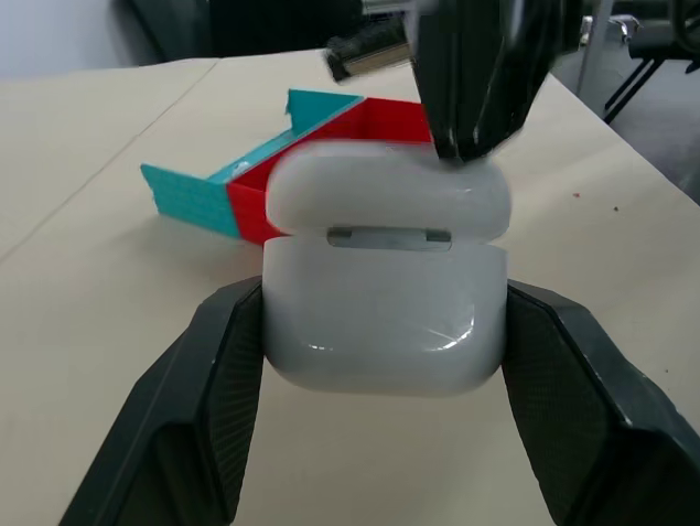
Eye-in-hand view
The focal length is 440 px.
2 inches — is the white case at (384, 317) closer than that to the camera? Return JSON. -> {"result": false}
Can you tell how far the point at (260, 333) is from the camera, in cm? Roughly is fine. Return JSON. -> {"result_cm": 9}
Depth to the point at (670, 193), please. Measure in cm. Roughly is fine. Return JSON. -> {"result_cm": 29}
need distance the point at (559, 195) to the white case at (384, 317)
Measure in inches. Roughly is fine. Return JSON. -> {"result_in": 10}
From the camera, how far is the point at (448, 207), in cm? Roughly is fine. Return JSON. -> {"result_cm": 8}
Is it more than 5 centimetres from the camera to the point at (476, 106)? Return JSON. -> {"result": true}
